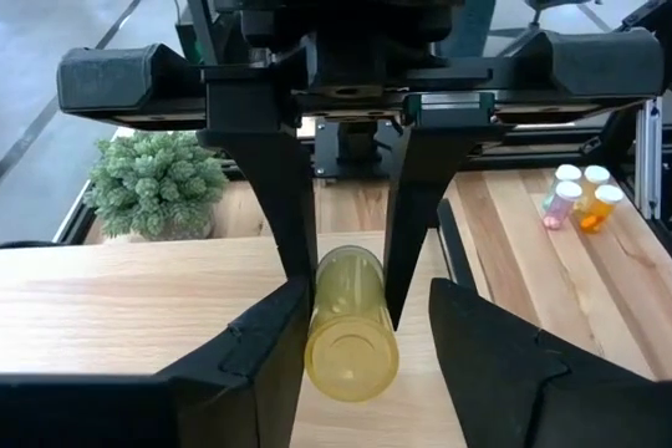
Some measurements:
Sighting down the gripper, is the yellow medicine bottle at pixel column 352, row 347 within 3 centimetres of that line?
Answer:
yes
